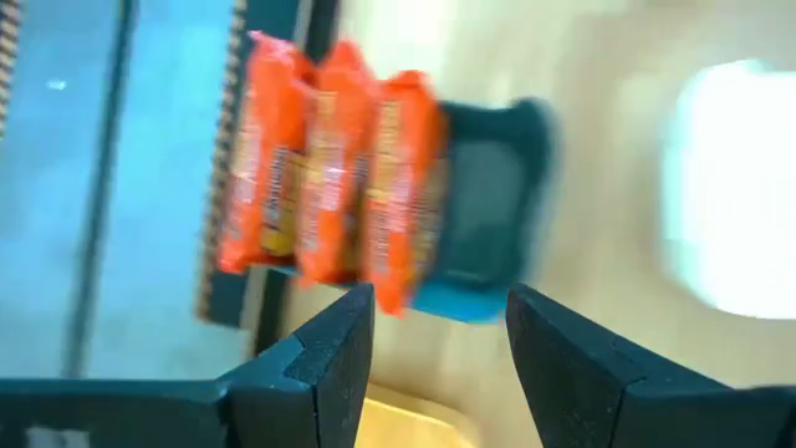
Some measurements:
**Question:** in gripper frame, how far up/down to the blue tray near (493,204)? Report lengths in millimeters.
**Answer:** down: 36 millimeters

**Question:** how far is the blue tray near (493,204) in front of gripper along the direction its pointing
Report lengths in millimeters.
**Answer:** ~210 millimeters

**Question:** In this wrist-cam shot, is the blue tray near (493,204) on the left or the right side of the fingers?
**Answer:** right

